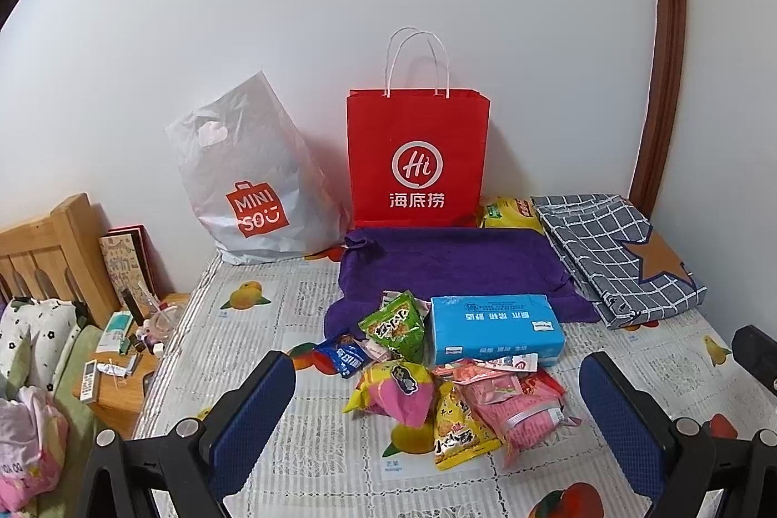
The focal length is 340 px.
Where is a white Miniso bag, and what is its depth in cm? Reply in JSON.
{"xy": [257, 190], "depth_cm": 47.5}
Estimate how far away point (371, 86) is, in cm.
57.4
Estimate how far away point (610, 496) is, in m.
0.254
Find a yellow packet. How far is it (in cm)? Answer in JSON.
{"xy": [464, 436], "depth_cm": 29.7}
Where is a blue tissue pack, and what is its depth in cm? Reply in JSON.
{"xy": [495, 325], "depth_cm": 38.7}
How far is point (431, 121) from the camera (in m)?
0.512
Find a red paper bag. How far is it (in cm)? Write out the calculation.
Location: (415, 142)
Edge pixels: (347, 139), (486, 139)
Apparent size = 486 − 347 = 139 px
True size ≈ 22.5 cm
Distance from the camera = focal length × true size / apparent size = 340 × 22.5 / 139 = 55.0 cm
